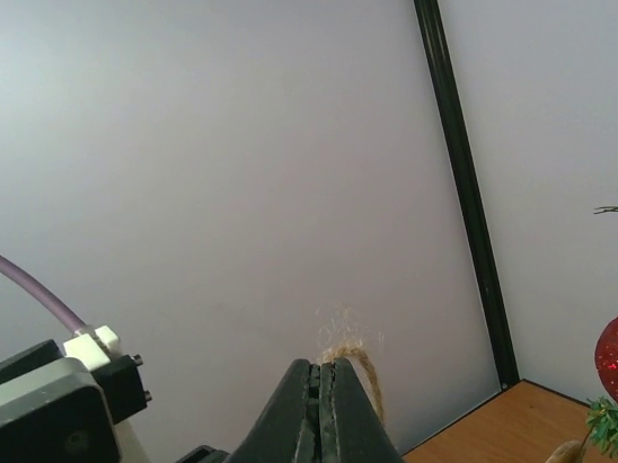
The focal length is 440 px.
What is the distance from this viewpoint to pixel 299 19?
2.303 feet

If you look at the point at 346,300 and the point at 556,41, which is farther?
the point at 346,300

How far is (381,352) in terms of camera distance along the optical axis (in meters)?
0.79

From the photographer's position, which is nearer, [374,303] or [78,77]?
[78,77]

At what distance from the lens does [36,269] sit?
0.57 meters

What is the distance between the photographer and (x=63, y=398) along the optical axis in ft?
0.47

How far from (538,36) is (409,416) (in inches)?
26.54

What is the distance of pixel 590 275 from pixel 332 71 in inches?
20.69

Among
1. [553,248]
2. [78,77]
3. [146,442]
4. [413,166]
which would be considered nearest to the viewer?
[78,77]

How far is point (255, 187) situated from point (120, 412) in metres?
0.54

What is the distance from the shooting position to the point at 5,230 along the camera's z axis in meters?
0.56

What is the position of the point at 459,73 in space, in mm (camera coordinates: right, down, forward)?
(271, -284, 781)

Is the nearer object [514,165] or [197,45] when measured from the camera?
[197,45]

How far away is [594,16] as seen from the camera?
0.55m

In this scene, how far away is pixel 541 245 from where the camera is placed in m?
0.74

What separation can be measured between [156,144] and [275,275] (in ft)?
0.87

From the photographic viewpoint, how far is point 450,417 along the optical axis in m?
0.86

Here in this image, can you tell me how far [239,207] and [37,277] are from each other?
11.12 inches

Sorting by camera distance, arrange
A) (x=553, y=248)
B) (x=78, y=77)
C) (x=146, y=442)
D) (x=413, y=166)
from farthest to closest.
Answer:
(x=413, y=166) > (x=553, y=248) > (x=146, y=442) > (x=78, y=77)

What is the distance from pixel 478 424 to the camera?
0.77 m

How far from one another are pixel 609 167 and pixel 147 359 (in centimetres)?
70.2

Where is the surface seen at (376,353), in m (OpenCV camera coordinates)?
(0.120, 0.216, 0.784)

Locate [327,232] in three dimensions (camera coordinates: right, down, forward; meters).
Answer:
(0.031, 0.002, 0.737)
